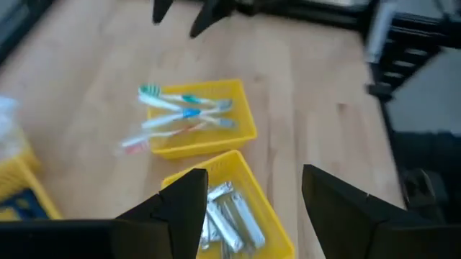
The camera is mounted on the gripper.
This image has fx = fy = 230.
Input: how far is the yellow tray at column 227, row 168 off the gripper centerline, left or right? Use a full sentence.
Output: The horizontal offset in the image from the tool tip to the yellow tray at column 227, row 168 is 0.017 meters left.
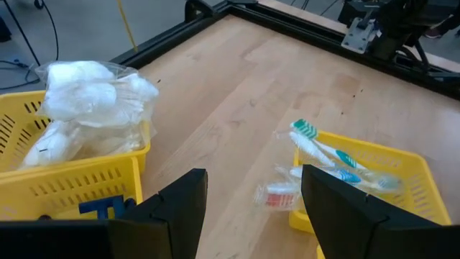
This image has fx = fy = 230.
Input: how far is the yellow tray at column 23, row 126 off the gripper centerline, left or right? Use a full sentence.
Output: The horizontal offset in the image from the tool tip to the yellow tray at column 23, row 126 is 0.253 meters left.
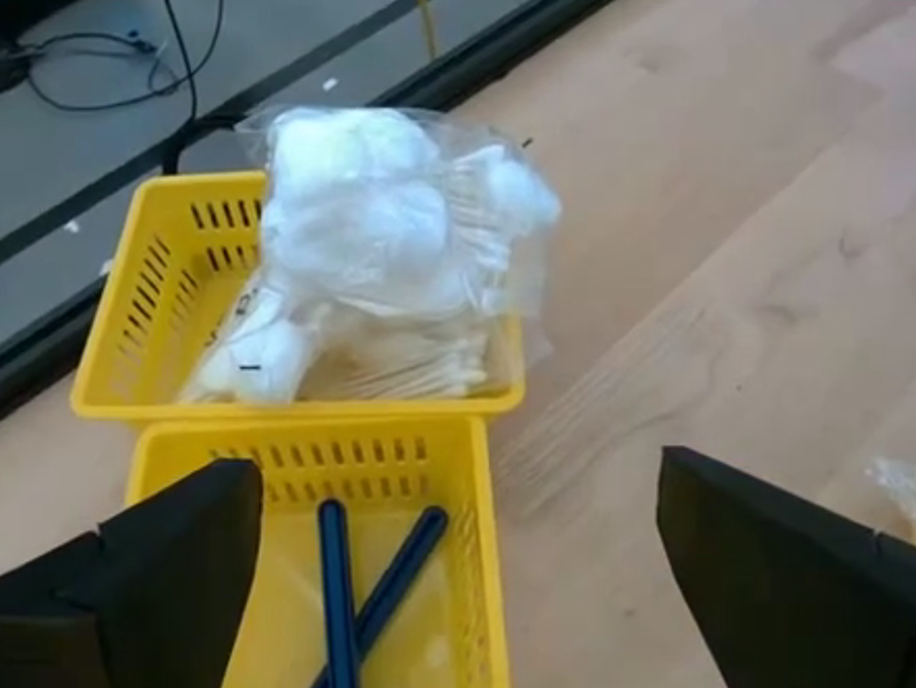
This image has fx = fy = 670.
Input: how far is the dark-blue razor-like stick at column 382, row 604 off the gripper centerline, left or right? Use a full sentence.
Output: The horizontal offset in the image from the tool tip to the dark-blue razor-like stick at column 382, row 604 is 0.015 meters left.
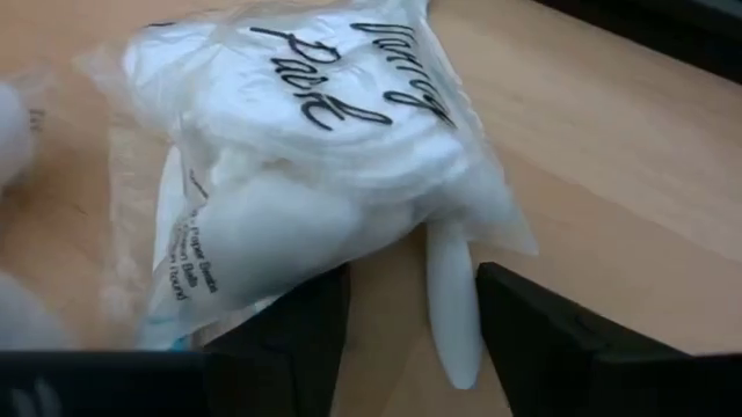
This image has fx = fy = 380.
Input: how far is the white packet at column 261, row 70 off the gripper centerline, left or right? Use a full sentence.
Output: The horizontal offset in the image from the tool tip to the white packet at column 261, row 70 is 0.041 meters left.
